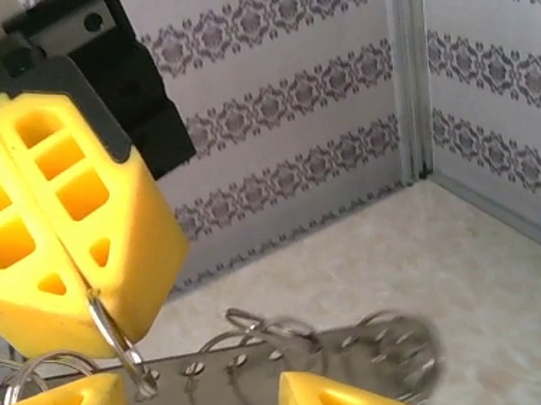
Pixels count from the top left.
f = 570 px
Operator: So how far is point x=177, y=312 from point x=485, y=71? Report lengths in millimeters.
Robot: 555 mm.
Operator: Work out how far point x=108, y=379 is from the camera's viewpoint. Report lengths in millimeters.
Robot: 84 mm.
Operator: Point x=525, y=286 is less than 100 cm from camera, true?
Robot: Yes.
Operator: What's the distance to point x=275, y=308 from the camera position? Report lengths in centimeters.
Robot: 80.2 cm.
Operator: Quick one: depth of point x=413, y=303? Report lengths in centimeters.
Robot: 76.3 cm.
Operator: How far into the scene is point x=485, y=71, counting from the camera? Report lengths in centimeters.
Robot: 82.2 cm.
